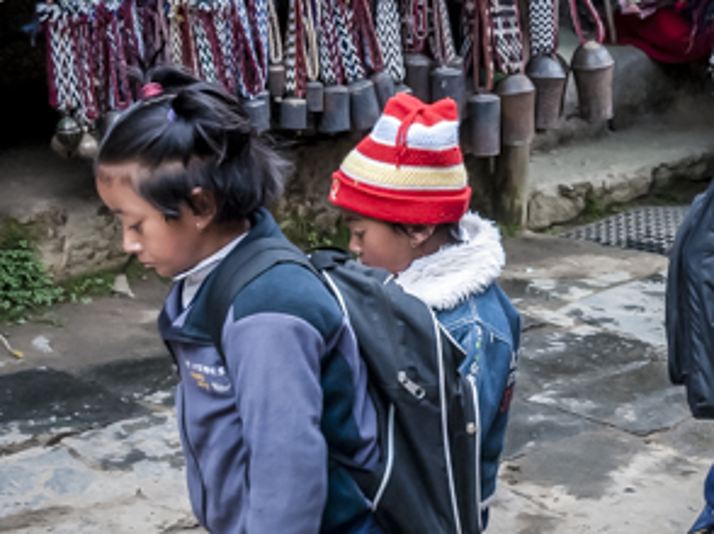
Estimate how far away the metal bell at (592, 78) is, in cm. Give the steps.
Edges: (592, 40), (592, 124)
True size ≈ 30.8 cm
Apparent size = 124 − 40 = 84 px
Focal length ≈ 1930 px
Depth = focal length × true size / apparent size = 1930 × 30.8 / 84 = 707.7 cm
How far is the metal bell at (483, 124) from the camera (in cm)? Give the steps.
Edges: (480, 91), (480, 157)
True size ≈ 22.8 cm
Apparent size = 157 − 91 = 66 px
Depth = focal length × true size / apparent size = 1930 × 22.8 / 66 = 666.7 cm
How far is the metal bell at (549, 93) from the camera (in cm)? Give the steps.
Edges: (542, 54), (553, 128)
True size ≈ 26.3 cm
Apparent size = √((553 − 542)² + (128 − 54)²) = 75 px
Depth = focal length × true size / apparent size = 1930 × 26.3 / 75 = 676.8 cm
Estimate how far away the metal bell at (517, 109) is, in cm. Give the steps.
Edges: (515, 72), (523, 144)
True size ≈ 25.3 cm
Apparent size = √((523 − 515)² + (144 − 72)²) = 72 px
Depth = focal length × true size / apparent size = 1930 × 25.3 / 72 = 678.2 cm
